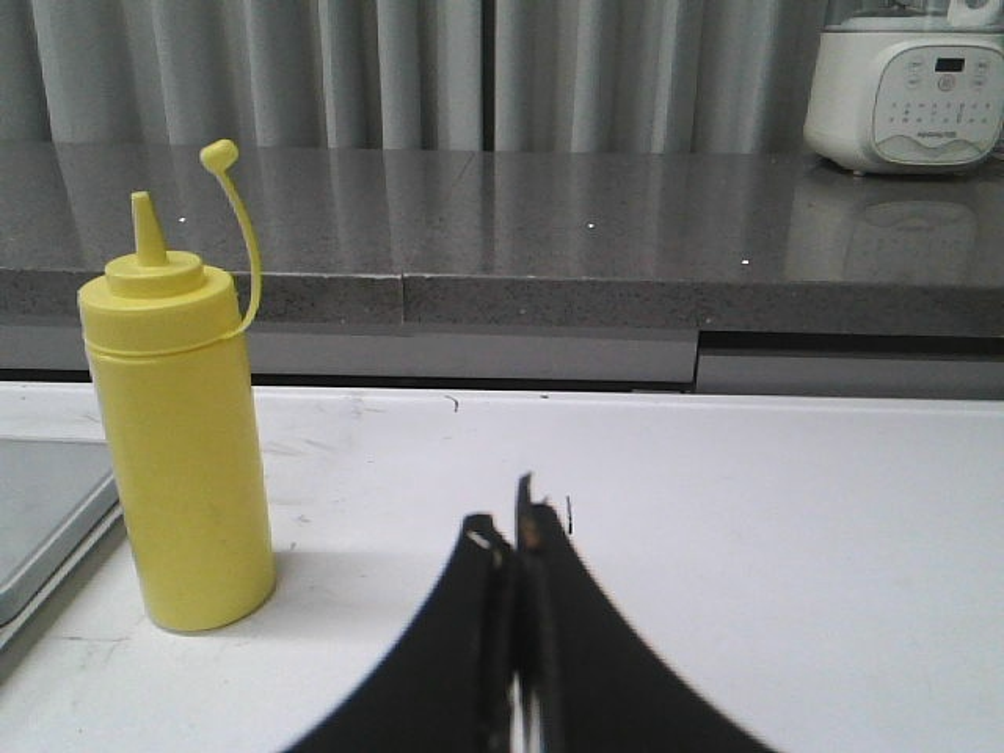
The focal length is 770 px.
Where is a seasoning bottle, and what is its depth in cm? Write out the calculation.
Location: (181, 441)
Edge pixels: (162, 234), (220, 628)
Apparent size = sqrt((220 - 162)^2 + (628 - 234)^2) = 398 px
True size: about 18.3 cm
Depth = focal length * true size / apparent size = 770 * 18.3 / 398 = 35.4 cm
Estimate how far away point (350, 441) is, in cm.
53.3
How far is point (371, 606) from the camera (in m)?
0.384
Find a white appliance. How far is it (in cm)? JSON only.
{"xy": [910, 87], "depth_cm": 82.6}
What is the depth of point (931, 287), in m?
0.550
